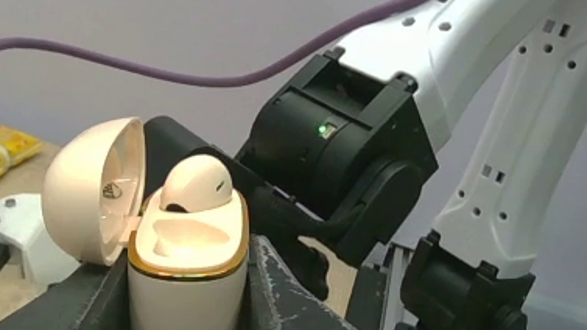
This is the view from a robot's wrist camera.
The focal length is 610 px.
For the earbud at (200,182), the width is 14 millimeters.
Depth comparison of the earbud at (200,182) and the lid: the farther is the earbud.
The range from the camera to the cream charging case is 108 millimeters.
